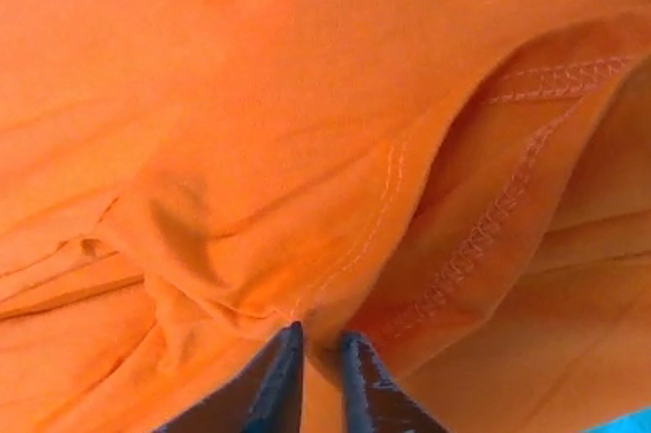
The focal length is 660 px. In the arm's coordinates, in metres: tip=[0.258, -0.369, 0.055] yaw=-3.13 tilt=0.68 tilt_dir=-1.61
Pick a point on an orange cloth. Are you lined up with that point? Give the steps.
Orange cloth: pixel (481, 116)
Where the gripper would land, going straight down: (321, 334)
Error right in the picture ≈ 0.040 m
Error up in the picture ≈ 0.052 m
Picture right, in the arm's axes = (cos(yaw), sin(yaw)) = (cos(-3.13), sin(-3.13)) = (-1.000, -0.012)
Picture up, in the arm's axes = (-sin(yaw), cos(yaw)) = (0.012, -1.000)
Move = error right * picture right + error up * picture up = 0.040 * (-1.000, -0.012) + 0.052 * (0.012, -1.000) = (-0.039, -0.052) m
Target = tip + move = (0.258, -0.369) + (-0.039, -0.052) = (0.219, -0.421) m
Length of the move = sqrt((-0.039)^2 + (-0.052)^2) = 0.065 m
Lined up (within 0.02 m)? 0.065 >= 0.02, so no
